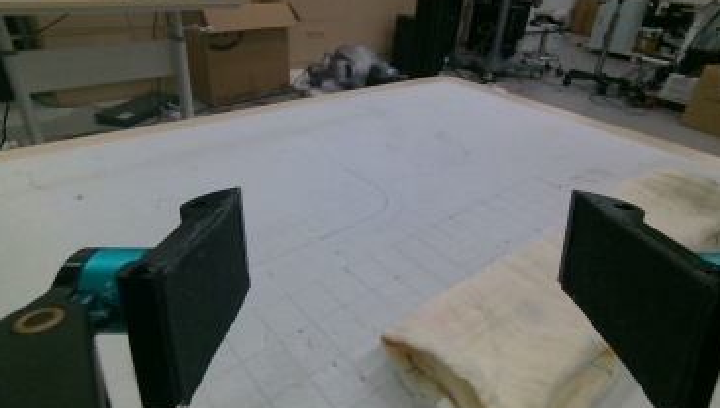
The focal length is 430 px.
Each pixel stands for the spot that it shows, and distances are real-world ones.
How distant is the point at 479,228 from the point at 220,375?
0.642ft

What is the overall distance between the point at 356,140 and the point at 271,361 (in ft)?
0.890

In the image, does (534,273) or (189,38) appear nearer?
(534,273)

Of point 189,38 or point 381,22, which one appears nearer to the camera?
point 189,38

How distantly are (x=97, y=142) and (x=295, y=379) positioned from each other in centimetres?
31.9

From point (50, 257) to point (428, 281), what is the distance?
0.728 ft

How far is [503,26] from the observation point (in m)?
3.371

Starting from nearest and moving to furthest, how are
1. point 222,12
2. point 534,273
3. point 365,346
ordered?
point 365,346, point 534,273, point 222,12

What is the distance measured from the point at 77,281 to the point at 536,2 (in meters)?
4.086

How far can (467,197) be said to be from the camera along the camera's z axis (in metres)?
0.343

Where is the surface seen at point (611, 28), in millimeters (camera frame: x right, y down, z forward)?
(1969, -1377, 3266)

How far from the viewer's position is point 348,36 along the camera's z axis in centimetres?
309.7

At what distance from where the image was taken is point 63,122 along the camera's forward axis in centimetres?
210.9

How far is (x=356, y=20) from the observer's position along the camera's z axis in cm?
309.0

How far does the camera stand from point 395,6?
3.244 metres

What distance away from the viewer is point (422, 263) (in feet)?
0.871

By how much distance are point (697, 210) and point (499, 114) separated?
0.264m

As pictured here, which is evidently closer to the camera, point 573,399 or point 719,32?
point 573,399

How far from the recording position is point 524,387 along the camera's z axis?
178 mm

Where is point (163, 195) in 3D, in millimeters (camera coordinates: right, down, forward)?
(-145, -7, 315)

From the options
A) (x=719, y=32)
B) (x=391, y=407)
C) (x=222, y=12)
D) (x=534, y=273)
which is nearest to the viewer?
(x=391, y=407)

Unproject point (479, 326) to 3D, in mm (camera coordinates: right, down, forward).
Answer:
(58, 59, 206)

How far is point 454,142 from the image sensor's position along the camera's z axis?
43.9 centimetres
